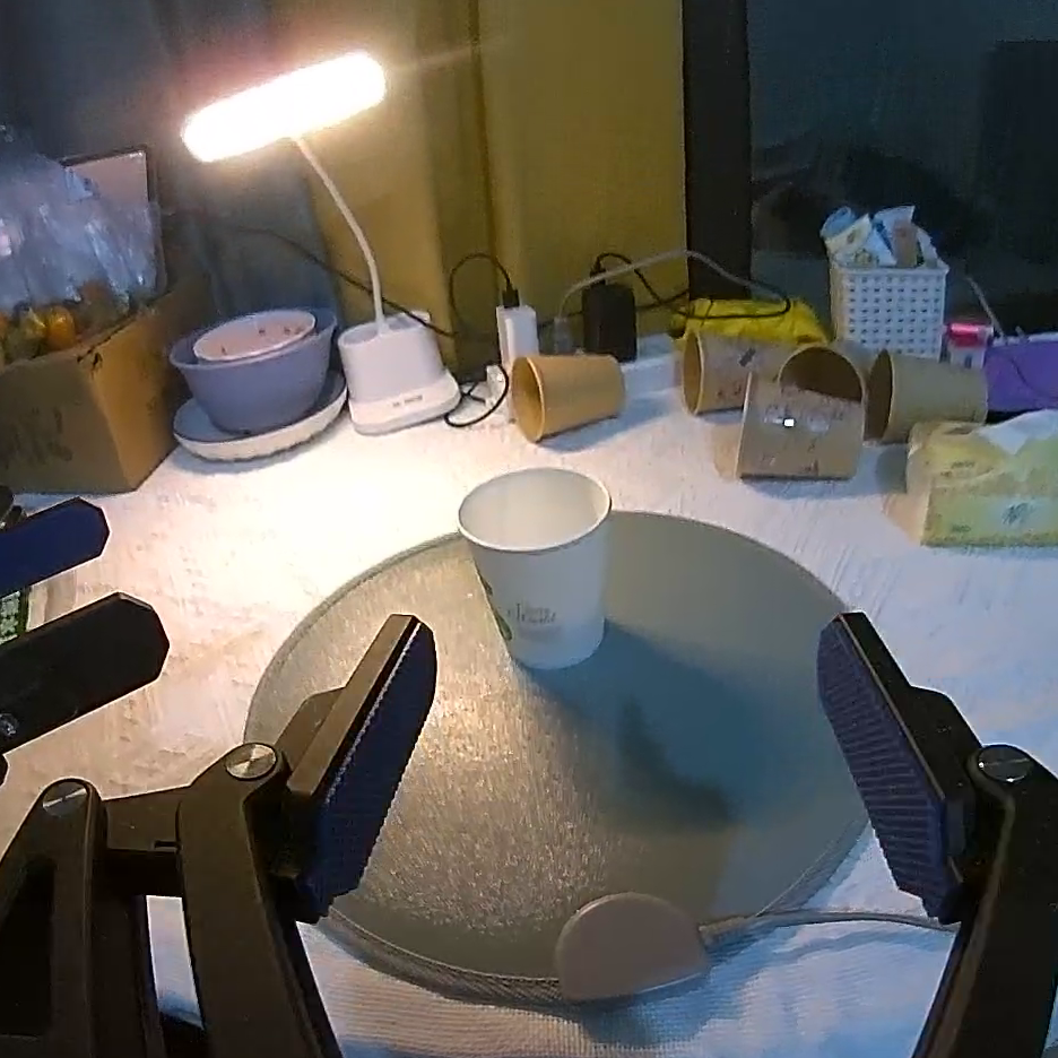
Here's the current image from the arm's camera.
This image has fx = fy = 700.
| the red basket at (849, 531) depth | not in view |
| round grey mat (x, y) | (749, 786) |
